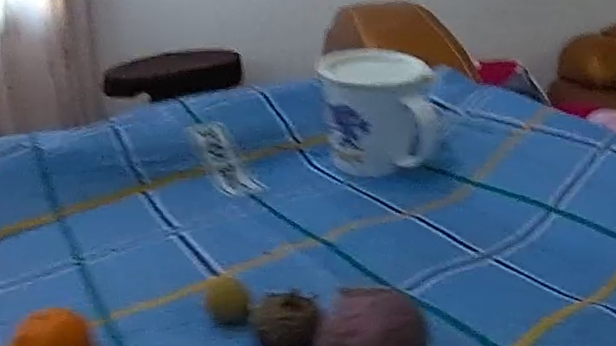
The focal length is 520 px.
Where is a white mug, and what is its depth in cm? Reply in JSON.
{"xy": [381, 120], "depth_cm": 43.6}
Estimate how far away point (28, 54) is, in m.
1.706
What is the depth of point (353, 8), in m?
1.514
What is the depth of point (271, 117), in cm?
49.8
